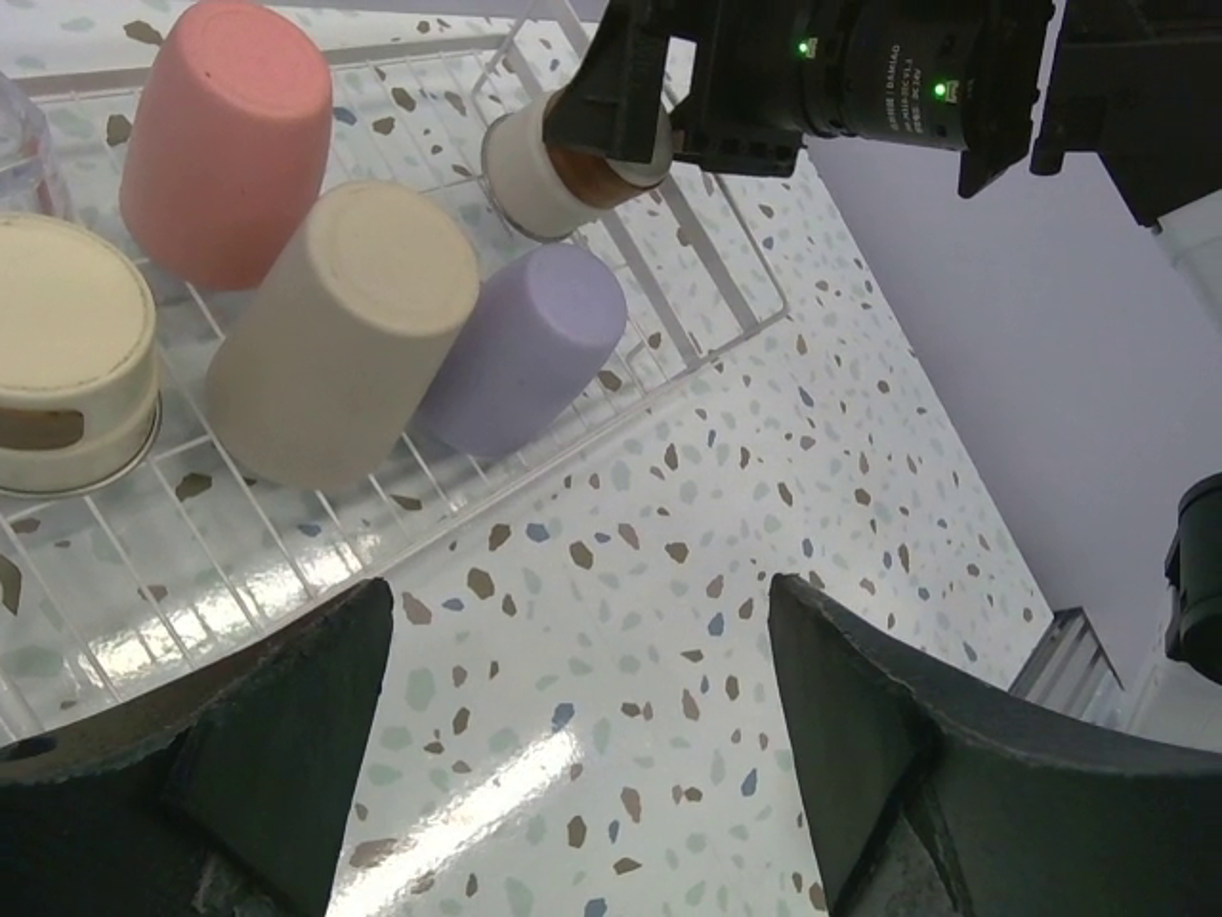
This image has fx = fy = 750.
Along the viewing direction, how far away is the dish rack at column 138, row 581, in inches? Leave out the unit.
12.8

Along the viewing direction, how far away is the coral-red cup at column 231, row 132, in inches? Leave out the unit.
10.5

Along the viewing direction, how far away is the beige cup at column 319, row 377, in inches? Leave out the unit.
10.4

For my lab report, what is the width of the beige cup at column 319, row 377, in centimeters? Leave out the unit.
6.6

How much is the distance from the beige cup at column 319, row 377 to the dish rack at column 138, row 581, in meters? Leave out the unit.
0.148

